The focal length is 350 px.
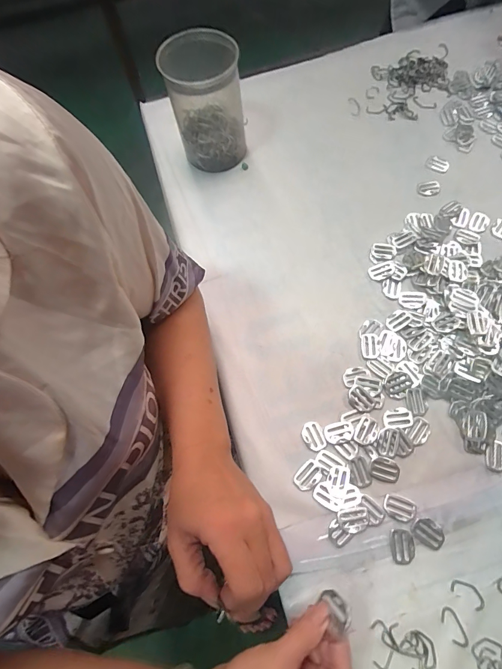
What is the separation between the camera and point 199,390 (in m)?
0.33

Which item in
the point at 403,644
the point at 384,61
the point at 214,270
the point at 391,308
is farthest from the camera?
the point at 384,61

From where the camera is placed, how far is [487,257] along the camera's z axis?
471 mm

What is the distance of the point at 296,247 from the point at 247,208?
0.10 meters

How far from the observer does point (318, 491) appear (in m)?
0.37

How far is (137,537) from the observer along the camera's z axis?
0.32m

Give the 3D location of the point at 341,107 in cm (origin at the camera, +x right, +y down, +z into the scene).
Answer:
(15.6, -38.0, 61.9)

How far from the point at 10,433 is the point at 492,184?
654mm

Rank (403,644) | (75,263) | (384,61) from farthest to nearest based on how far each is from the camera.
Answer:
(384,61)
(403,644)
(75,263)

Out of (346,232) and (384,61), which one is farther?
(384,61)

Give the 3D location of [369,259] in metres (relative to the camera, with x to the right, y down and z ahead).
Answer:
(0.169, -0.102, 0.493)

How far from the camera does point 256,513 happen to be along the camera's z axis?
0.807ft

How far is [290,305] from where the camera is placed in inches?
18.89

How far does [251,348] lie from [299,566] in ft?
0.83

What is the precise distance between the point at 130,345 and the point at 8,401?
0.08 meters

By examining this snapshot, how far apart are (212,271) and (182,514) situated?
333 mm

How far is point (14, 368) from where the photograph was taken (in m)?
0.18

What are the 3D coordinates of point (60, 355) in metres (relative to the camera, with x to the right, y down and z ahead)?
(-0.109, 0.013, 0.209)

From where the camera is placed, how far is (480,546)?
1.093ft

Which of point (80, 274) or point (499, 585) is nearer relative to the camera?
point (80, 274)

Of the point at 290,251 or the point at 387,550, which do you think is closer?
the point at 387,550

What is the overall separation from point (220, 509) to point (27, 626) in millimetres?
330

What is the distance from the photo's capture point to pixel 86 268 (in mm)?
208
